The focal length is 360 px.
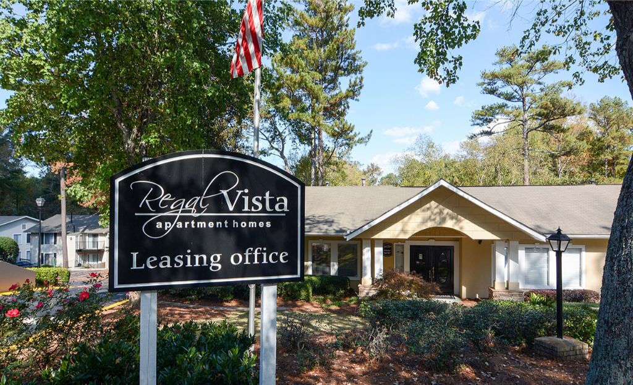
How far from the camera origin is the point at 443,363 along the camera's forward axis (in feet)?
20.1

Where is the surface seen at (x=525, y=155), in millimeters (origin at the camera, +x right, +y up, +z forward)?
(17659, 3113, 30625)

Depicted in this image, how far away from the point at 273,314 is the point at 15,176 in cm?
4914

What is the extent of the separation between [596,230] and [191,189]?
15630 millimetres

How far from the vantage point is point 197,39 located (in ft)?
37.3

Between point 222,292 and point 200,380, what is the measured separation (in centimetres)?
1049

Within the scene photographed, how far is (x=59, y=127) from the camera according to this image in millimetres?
12188

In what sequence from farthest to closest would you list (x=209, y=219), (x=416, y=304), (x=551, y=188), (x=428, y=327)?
(x=551, y=188)
(x=416, y=304)
(x=428, y=327)
(x=209, y=219)

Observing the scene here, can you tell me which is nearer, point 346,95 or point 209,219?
point 209,219

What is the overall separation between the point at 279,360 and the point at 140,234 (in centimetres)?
400

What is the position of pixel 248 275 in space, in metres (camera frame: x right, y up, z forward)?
(-0.75, -0.92, 4.02)

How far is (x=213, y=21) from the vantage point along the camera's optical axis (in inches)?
477

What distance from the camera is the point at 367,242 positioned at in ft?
45.2

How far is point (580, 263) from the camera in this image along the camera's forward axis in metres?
14.4

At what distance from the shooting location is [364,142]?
28.5m

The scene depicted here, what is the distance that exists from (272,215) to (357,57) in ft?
86.4

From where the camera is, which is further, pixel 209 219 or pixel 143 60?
pixel 143 60

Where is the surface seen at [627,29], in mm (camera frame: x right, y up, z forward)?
(3914, 2052, 4559)

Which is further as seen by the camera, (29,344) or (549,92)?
(549,92)

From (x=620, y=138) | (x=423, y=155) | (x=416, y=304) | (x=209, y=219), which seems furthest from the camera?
(x=423, y=155)

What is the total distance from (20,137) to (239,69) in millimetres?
9693

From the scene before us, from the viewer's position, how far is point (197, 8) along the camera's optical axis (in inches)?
434

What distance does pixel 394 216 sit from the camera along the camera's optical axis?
13.4m
